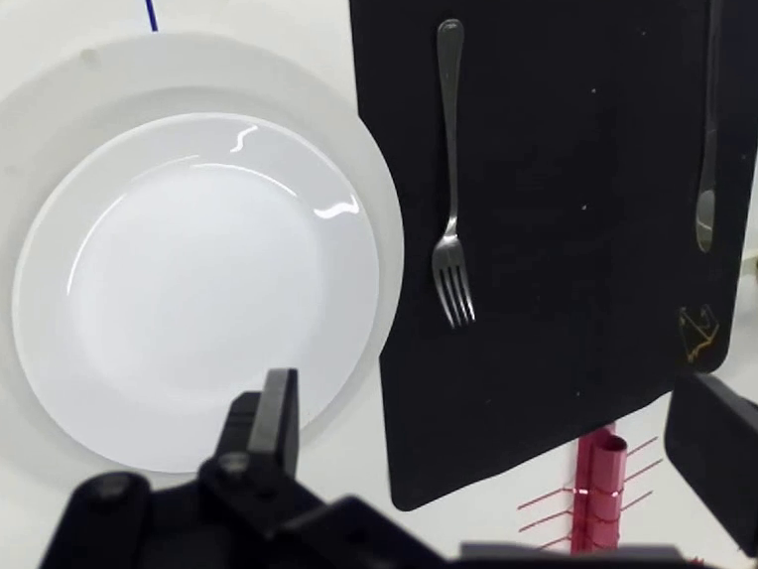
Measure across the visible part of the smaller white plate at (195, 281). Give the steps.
True size ≈ 19.0 cm
Edges: (20, 361), (365, 211)
Size in the image = √((365 − 20)² + (361 − 211)²) = 376 px
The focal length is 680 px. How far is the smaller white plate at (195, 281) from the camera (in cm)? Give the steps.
Depth = focal length × true size ÷ size in the image = 680 × 19.0 ÷ 376 = 34.4 cm
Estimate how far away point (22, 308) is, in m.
0.310
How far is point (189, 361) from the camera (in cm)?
36.8
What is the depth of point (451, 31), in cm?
38.8
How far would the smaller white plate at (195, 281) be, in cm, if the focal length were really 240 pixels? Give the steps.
Depth = focal length × true size ÷ size in the image = 240 × 19.0 ÷ 376 = 12.1 cm
